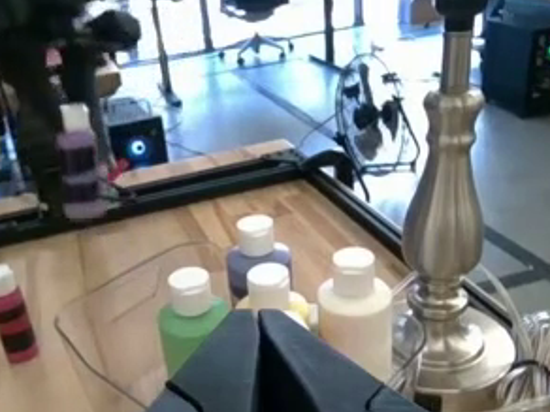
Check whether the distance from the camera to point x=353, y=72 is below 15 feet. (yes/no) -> yes
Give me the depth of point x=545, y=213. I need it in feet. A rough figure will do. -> I'd estimate 8 feet.
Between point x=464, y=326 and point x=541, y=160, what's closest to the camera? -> point x=464, y=326
